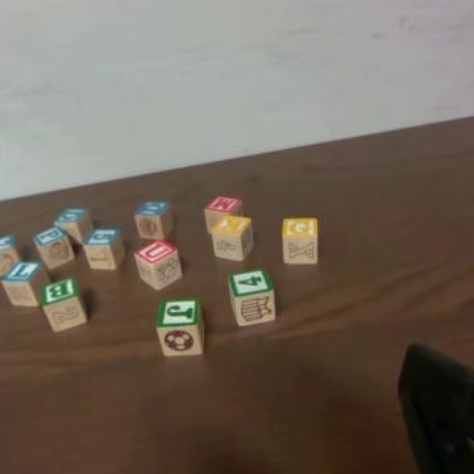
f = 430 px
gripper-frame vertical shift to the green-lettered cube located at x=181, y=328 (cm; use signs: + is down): 11.7
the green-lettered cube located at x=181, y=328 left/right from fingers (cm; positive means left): -0.3
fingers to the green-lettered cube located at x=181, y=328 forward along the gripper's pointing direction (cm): 18.0
